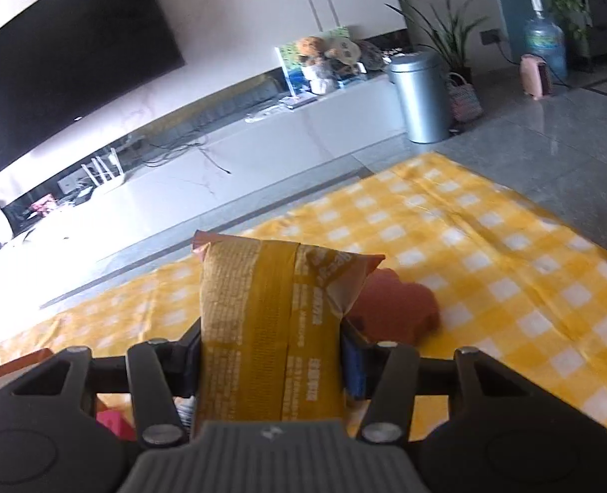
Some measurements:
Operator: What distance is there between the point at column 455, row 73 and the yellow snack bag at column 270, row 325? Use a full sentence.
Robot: The actual distance between the point at column 455, row 73 and the yellow snack bag at column 270, row 325 is close to 1.87 m.
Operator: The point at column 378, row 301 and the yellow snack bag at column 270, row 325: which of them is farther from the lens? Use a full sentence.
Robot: Of the point at column 378, row 301 and the yellow snack bag at column 270, row 325, the one with the larger depth is the point at column 378, row 301.
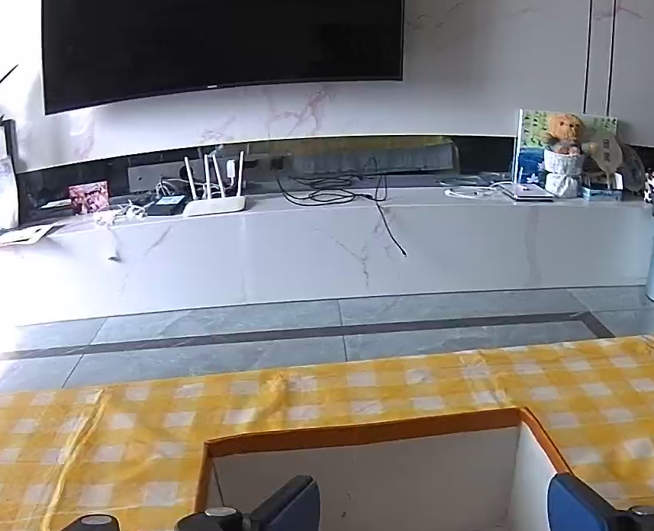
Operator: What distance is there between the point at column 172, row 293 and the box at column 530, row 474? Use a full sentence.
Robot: The actual distance between the point at column 172, row 293 and the box at column 530, row 474 is close to 1.58 m.
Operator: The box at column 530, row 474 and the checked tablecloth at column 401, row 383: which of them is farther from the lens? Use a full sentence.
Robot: Of the box at column 530, row 474 and the checked tablecloth at column 401, row 383, the one with the larger depth is the checked tablecloth.
